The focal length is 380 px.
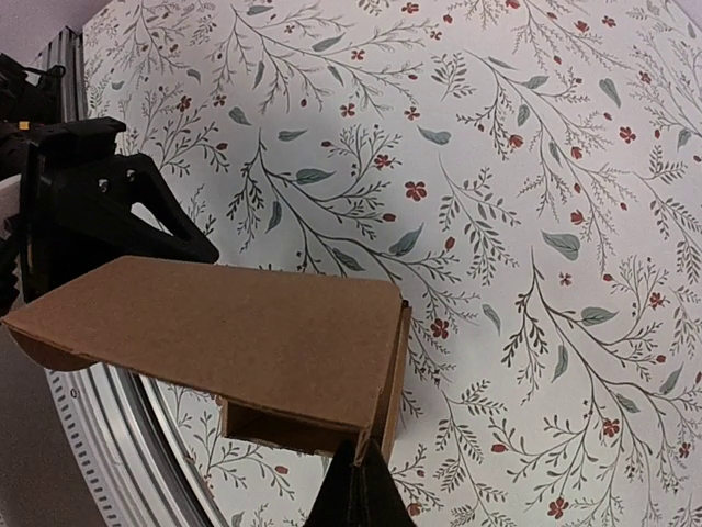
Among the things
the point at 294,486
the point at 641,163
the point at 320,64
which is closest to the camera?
the point at 294,486

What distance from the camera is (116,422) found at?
0.297 metres

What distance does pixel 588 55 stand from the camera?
0.881ft

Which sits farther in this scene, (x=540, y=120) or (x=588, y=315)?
(x=540, y=120)

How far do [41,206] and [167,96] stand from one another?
0.273m

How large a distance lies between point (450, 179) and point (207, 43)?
1.008 ft

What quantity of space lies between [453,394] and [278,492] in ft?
0.532

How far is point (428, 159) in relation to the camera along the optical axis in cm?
28.1

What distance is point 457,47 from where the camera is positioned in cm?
29.2

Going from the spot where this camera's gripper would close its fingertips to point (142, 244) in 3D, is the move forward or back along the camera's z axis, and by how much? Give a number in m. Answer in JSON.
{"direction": "forward", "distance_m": 0.055}

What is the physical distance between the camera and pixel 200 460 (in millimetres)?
276

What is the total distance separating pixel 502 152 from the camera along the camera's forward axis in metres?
0.271

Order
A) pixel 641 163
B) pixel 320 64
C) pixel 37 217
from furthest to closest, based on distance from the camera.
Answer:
1. pixel 320 64
2. pixel 641 163
3. pixel 37 217

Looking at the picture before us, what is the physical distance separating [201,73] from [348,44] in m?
0.159

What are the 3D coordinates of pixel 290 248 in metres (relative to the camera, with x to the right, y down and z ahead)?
(-0.049, -0.010, 0.291)

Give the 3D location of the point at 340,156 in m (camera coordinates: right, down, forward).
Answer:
(-0.010, -0.085, 0.295)

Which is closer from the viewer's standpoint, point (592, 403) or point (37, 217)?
point (37, 217)

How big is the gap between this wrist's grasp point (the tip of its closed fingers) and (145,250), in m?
0.125

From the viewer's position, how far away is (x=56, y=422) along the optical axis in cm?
31.3

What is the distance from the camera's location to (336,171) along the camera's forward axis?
294mm

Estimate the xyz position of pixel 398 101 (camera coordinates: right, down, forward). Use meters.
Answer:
(0.038, -0.134, 0.294)

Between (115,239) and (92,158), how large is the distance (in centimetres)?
4.8

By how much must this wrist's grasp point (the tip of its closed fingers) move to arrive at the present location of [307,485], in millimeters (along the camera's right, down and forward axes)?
(-11, -5, -23)

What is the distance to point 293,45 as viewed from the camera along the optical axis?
32.4cm

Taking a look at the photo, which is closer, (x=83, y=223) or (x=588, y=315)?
(x=83, y=223)

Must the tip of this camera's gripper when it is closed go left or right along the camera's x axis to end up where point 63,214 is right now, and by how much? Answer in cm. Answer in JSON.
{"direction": "left", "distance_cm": 12.8}

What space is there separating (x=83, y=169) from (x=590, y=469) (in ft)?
1.234
